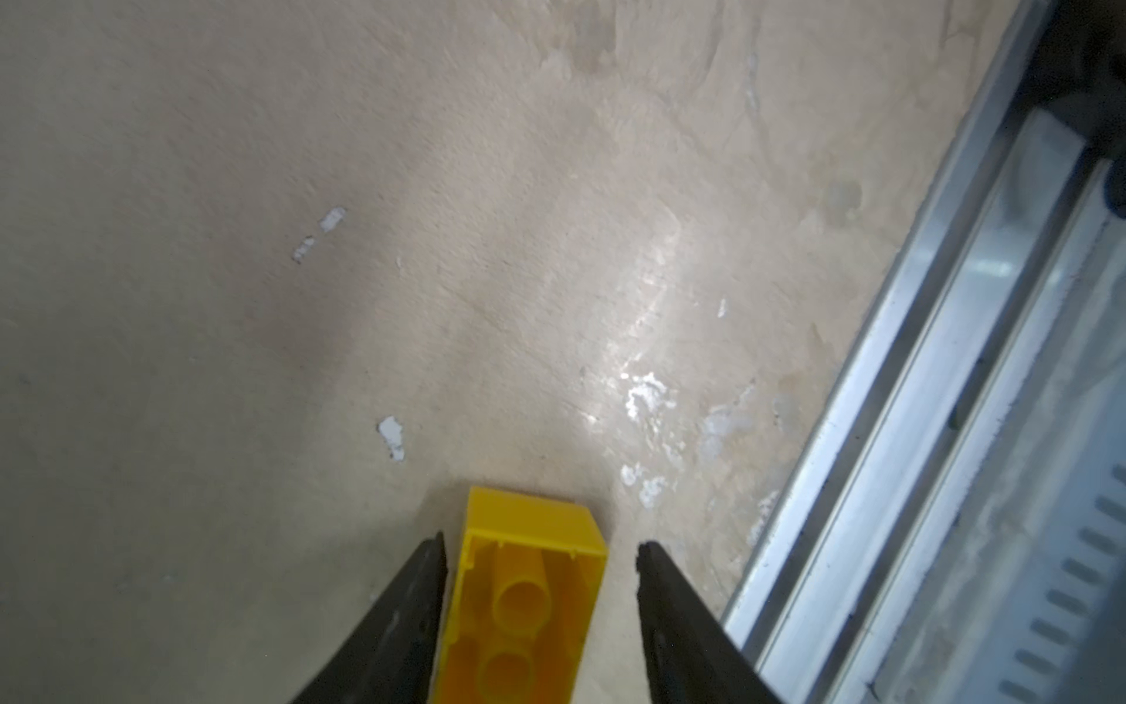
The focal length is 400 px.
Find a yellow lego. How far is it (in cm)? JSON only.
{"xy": [549, 541], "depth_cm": 8.6}
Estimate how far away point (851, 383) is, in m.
0.117
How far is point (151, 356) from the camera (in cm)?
9.2
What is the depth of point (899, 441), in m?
0.122
